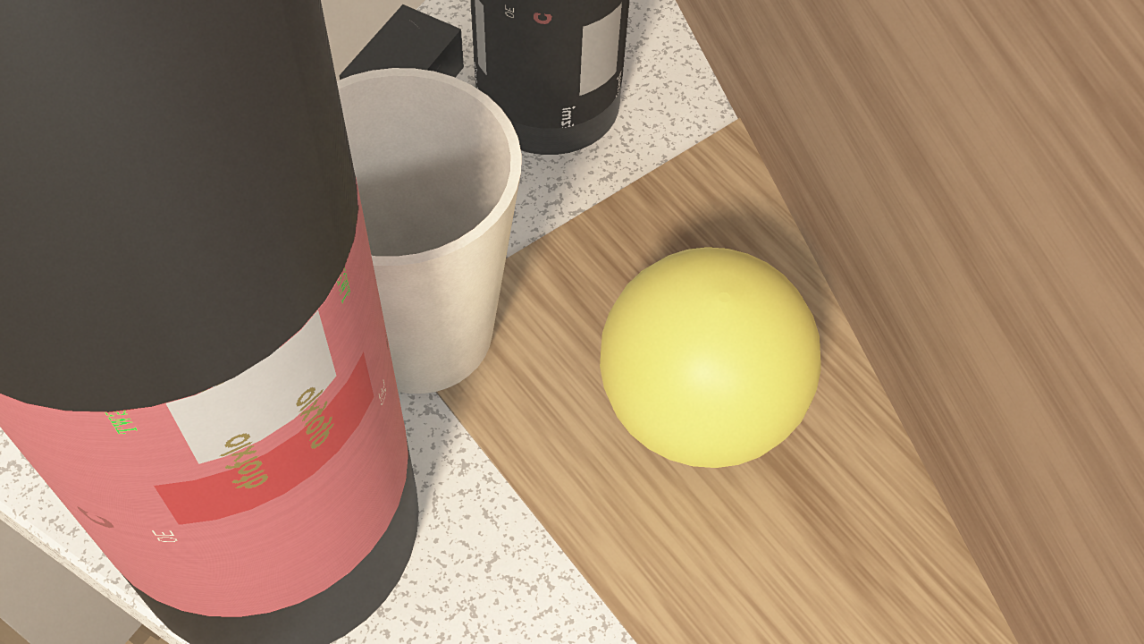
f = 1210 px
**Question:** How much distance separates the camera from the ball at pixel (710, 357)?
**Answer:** Approximately 334 millimetres

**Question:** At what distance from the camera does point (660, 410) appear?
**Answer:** Approximately 342 millimetres

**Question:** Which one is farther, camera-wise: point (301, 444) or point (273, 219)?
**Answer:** Point (301, 444)

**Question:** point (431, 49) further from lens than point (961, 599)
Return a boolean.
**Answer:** True

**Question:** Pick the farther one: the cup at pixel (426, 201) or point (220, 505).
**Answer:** The cup at pixel (426, 201)

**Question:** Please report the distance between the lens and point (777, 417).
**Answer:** Approximately 343 millimetres

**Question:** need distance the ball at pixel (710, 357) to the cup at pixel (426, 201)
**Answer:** Approximately 113 millimetres

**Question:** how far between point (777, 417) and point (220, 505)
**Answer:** Approximately 159 millimetres

